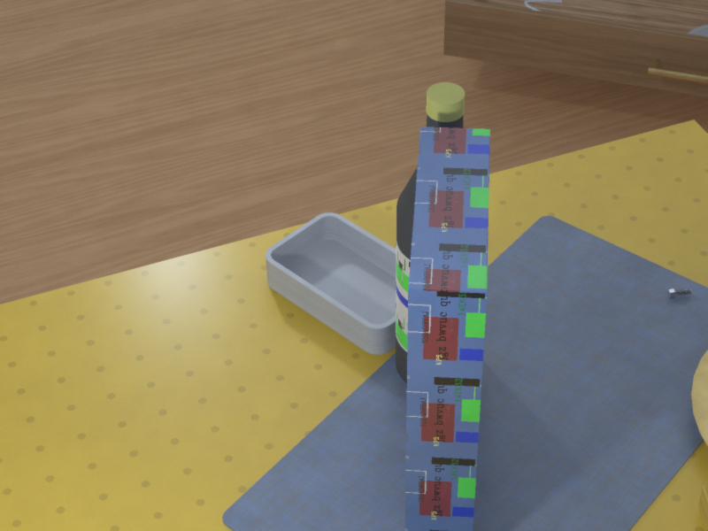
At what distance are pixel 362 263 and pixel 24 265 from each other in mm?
1096

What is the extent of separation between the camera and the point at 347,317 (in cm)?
142.0

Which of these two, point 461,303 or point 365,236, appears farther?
point 365,236

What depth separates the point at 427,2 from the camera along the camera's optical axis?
3.036 m

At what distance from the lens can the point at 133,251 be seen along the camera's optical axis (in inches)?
98.05

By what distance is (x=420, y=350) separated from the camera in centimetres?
108.7

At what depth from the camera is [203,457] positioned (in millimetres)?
1335

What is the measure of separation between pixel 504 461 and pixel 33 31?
191.6 centimetres

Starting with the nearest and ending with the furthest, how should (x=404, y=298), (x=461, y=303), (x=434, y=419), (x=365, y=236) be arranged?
1. (x=461, y=303)
2. (x=434, y=419)
3. (x=404, y=298)
4. (x=365, y=236)

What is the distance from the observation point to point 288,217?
2.550 metres

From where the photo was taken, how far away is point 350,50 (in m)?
2.913

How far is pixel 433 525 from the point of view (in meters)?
1.213

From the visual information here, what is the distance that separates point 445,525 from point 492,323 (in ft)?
0.947

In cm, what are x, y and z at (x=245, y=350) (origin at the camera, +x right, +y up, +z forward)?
(-10.0, -7.9, 143.1)

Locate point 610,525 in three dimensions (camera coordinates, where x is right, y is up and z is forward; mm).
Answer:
(211, -214, 1272)

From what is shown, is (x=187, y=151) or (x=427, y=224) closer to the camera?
(x=427, y=224)

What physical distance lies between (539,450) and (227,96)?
1595 mm

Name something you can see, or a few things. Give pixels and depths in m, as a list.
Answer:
- tray (339, 279): 1.497 m
